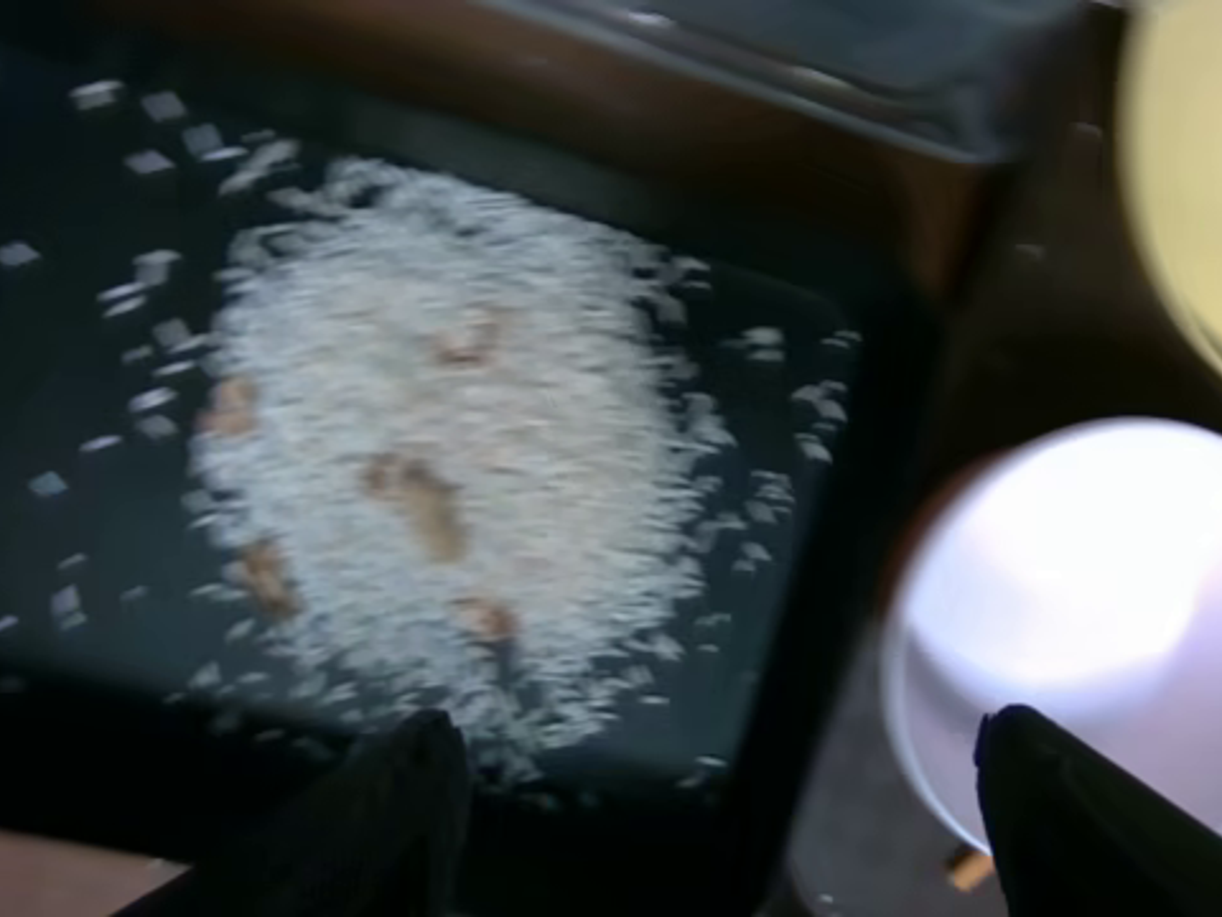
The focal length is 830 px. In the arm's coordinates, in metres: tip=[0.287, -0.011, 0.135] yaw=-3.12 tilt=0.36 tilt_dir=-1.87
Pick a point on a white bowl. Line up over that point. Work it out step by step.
White bowl: at (1121, 587)
Where the gripper would land: (654, 521)
Error right in the image: about 0.140 m
Error up in the image: about -0.022 m
Image right, in the arm's axes = (cos(yaw), sin(yaw)) = (cos(-3.12), sin(-3.12)) = (-1.000, -0.022)
Image up, in the arm's axes = (-sin(yaw), cos(yaw)) = (0.022, -1.000)
Move = error right * image right + error up * image up = 0.140 * (-1.000, -0.022) + (-0.022) * (0.022, -1.000) = (-0.140, 0.019) m
Goal = tip + move = (0.287, -0.011) + (-0.140, 0.019) = (0.147, 0.008) m
Distance to move = sqrt((-0.140)^2 + 0.019^2) = 0.141 m
Lined up before moving (within 0.02 m)? 0.141 >= 0.02, so no
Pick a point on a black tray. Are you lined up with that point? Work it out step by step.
Black tray: at (52, 750)
Where the gripper would land: (654, 521)
Error right in the image: about -0.163 m
Error up in the image: about -0.061 m
Image right, in the arm's axes = (cos(yaw), sin(yaw)) = (cos(-3.12), sin(-3.12)) = (-1.000, -0.022)
Image up, in the arm's axes = (-sin(yaw), cos(yaw)) = (0.022, -1.000)
Move = error right * image right + error up * image up = -0.163 * (-1.000, -0.022) + (-0.061) * (0.022, -1.000) = (0.162, 0.065) m
Goal = tip + move = (0.287, -0.011) + (0.162, 0.065) = (0.449, 0.054) m
Distance to move = sqrt(0.162^2 + 0.065^2) = 0.175 m
Lined up (within 0.02 m)? 0.175 >= 0.02, so no
